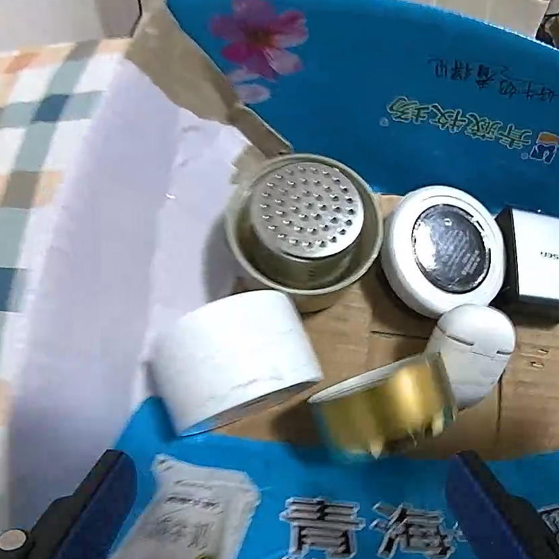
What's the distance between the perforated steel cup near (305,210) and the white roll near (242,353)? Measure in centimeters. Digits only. 8.0
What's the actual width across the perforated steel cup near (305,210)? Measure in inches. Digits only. 2.3
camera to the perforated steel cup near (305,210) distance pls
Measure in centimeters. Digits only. 20.1
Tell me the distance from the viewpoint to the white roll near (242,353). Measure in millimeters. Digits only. 180
